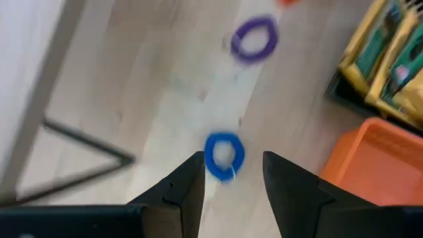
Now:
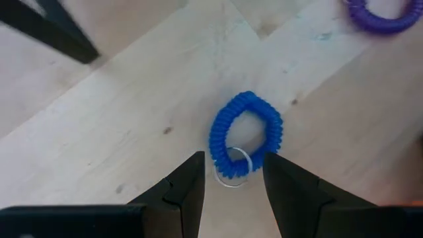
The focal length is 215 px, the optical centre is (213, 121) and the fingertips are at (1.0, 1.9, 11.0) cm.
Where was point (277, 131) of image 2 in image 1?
[240, 146]
